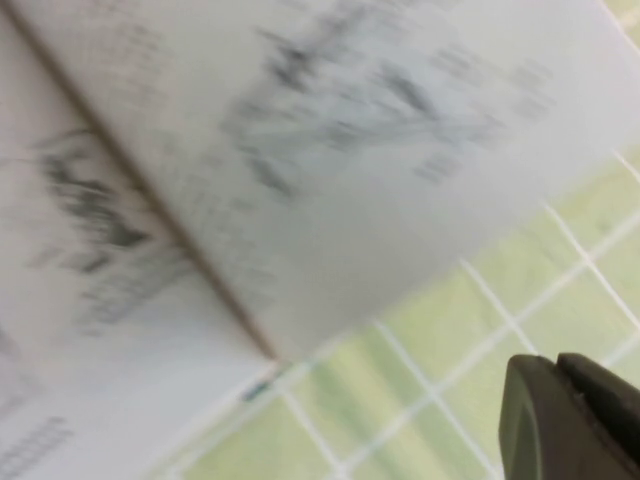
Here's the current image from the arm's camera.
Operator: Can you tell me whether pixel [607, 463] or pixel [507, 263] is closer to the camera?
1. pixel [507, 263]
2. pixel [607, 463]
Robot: 2. pixel [607, 463]
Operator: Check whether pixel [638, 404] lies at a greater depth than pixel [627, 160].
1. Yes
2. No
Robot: 2. No
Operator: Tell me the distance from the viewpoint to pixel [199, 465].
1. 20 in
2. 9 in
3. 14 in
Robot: 2. 9 in
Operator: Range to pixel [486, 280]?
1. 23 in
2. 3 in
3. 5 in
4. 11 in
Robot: 4. 11 in
